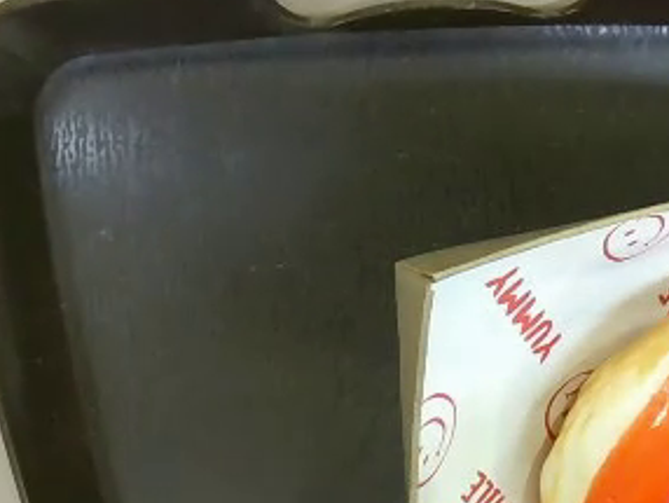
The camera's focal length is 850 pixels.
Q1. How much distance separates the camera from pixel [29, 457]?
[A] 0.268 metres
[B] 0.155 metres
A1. [A]

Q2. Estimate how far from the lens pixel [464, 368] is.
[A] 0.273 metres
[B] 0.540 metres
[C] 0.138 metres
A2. [C]

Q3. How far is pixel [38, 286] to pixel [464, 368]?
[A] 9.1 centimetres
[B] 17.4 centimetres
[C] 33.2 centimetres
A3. [B]

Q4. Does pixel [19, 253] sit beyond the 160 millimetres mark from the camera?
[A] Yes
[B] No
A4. [A]

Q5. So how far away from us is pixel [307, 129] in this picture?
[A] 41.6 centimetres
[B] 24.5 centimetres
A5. [B]

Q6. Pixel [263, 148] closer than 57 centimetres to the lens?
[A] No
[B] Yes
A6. [B]

